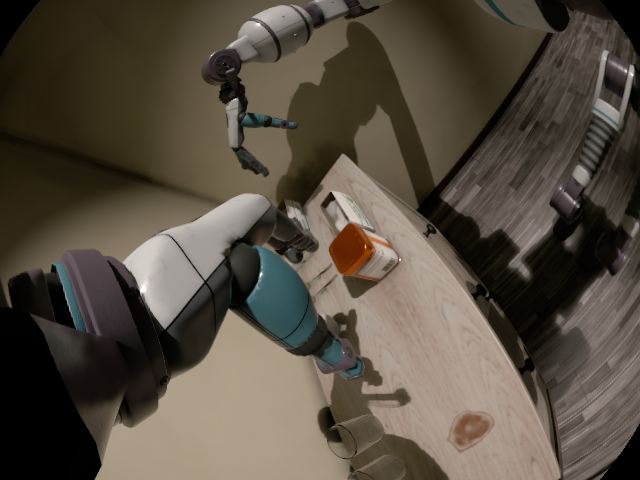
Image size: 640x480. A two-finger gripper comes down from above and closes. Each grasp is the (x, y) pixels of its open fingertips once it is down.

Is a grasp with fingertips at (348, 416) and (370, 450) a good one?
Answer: Yes

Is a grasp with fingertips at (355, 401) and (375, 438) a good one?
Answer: No

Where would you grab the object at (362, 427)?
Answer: [[354, 415], [368, 454]]

